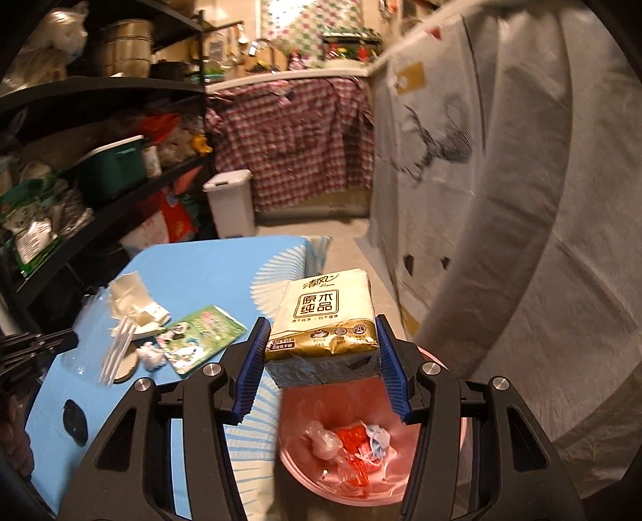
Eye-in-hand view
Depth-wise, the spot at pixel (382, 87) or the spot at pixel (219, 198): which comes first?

the spot at pixel (382, 87)

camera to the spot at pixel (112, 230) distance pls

approximately 58.2 cm

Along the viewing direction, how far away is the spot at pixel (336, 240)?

approximately 119.9 cm

